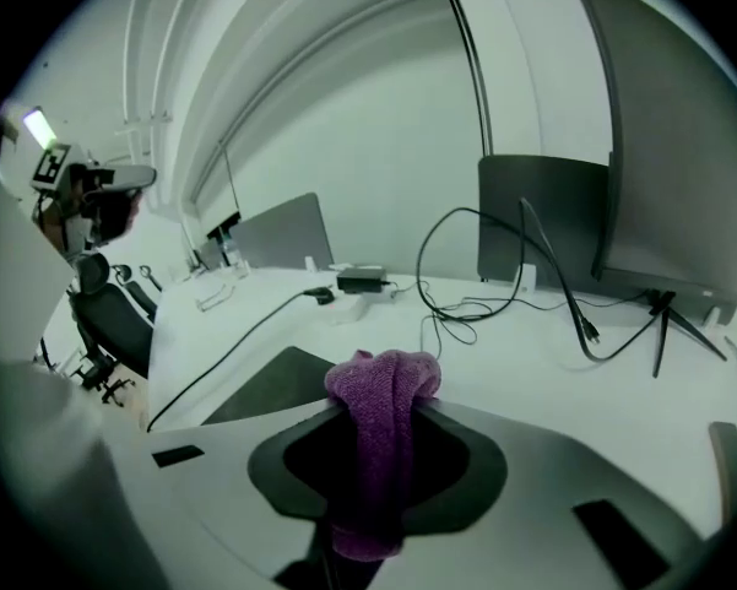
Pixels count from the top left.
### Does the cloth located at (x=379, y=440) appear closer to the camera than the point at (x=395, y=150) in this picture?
Yes.

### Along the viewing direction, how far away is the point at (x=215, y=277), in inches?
Its depth is about 40.5in.

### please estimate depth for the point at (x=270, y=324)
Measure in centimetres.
38.4cm or so.

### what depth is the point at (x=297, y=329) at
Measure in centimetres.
Approximately 34.7cm.

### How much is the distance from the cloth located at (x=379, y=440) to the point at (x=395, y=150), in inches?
Around 29.9in.

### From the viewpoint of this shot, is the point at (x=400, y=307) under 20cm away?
No.

